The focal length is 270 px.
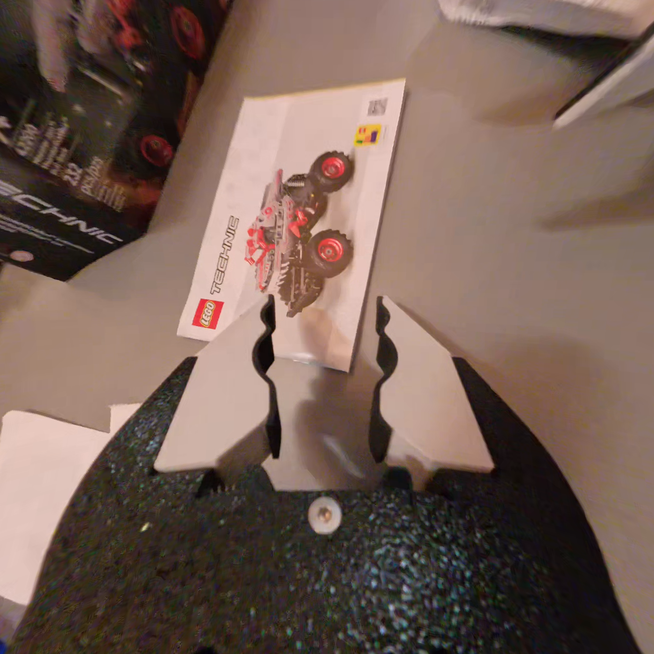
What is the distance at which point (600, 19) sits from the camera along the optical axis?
5.39 inches

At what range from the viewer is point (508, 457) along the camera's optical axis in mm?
64

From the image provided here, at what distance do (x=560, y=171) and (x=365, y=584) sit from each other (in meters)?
0.21

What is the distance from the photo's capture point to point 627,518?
0.12 meters

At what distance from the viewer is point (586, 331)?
0.14m

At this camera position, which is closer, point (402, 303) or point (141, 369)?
point (402, 303)

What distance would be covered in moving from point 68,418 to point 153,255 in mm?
143

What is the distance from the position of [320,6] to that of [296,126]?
11.2 cm

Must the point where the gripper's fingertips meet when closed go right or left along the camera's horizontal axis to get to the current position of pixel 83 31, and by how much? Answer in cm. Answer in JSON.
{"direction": "left", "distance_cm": 14.3}

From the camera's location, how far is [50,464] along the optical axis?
0.20 metres

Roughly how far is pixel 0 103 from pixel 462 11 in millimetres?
282

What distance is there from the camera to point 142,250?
224 millimetres

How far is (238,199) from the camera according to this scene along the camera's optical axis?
0.21 meters

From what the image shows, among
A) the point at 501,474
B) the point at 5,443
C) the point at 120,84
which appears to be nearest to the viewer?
the point at 501,474

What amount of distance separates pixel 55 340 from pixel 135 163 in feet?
0.53

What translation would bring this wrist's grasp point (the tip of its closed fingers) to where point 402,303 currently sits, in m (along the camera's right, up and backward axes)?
(0.045, 0.000, -0.012)

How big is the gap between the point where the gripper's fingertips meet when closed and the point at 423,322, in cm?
5.8

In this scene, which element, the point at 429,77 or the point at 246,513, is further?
the point at 429,77

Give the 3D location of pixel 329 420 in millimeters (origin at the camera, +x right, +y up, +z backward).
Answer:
(1, -56, -164)

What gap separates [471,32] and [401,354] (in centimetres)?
23.8

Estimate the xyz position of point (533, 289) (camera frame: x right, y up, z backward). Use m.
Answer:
(0.111, 0.020, -0.148)

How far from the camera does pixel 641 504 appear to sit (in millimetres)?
123

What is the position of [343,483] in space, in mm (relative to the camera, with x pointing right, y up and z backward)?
(10, -89, -156)

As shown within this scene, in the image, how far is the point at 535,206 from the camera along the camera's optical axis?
0.15 metres

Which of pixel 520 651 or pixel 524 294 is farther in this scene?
pixel 524 294

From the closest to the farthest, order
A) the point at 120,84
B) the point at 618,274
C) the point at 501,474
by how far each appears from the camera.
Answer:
the point at 501,474
the point at 618,274
the point at 120,84

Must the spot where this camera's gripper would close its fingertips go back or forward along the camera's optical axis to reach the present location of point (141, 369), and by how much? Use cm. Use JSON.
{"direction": "forward", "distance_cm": 5.1}
